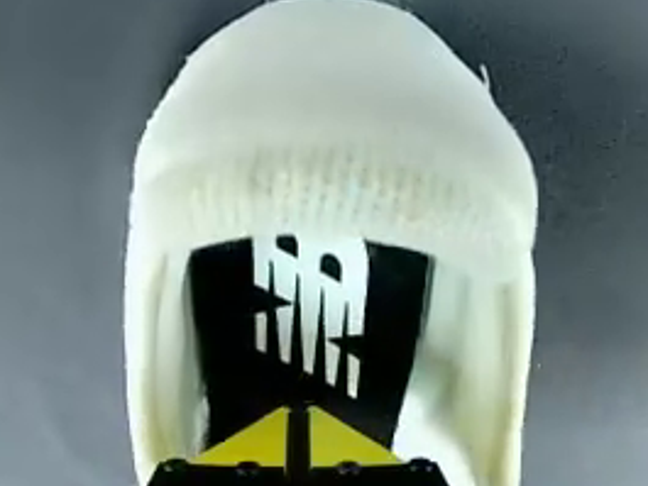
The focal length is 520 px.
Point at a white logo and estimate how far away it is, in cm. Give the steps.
Position in the image: (321, 279)
Endpoints: (257, 314), (362, 319)
Size in the image = √((362 − 257)² + (319 − 314)²) = 105 px
Actual size ≈ 2.7 cm
Distance from the camera = focal length × actual size ÷ size in the image = 520 × 2.7 ÷ 105 = 13.4 cm
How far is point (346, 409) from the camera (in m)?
0.14
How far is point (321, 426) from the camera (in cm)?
10.0
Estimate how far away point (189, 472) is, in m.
0.07
